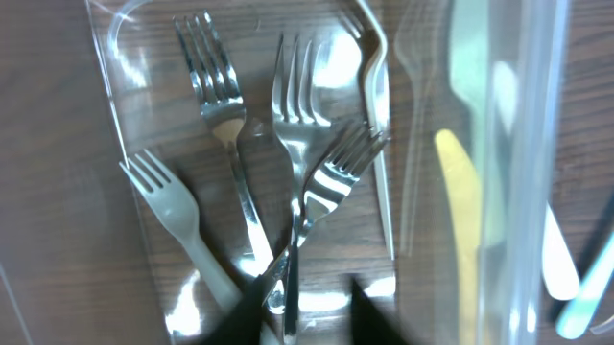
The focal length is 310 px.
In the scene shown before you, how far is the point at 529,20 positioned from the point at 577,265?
0.175m

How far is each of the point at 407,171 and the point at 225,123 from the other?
115mm

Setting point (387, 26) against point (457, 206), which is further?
point (457, 206)

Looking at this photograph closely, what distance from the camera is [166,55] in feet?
0.566

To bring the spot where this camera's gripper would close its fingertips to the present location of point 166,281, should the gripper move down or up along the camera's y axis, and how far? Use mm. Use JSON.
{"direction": "down", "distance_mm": 39}

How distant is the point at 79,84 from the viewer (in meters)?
0.174

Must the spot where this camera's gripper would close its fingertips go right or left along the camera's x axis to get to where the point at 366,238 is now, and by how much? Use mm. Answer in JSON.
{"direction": "right", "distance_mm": 39}

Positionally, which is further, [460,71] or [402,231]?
[402,231]

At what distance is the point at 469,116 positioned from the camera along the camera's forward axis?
0.185m

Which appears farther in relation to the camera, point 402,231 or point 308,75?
point 402,231

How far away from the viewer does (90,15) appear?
0.542 feet

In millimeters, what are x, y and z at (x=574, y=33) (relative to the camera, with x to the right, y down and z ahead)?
(157, -83, 183)

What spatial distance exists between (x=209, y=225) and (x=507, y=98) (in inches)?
7.83

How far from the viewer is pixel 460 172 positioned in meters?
0.192

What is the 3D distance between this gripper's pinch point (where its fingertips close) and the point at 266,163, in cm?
10.7

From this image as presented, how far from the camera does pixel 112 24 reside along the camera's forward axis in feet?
0.548

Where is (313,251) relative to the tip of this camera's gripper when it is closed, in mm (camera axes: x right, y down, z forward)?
(4, 18, 113)

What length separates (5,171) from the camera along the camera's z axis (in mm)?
183

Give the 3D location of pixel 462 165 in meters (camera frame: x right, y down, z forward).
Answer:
(0.095, -0.005, 0.191)

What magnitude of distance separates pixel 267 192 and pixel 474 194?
0.427 feet

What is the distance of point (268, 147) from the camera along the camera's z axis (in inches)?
7.45

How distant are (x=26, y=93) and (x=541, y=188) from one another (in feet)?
1.043

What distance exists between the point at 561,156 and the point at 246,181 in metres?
0.206

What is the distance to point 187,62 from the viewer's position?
17.4cm

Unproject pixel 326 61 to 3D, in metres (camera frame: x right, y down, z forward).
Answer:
(0.010, -0.064, 0.178)
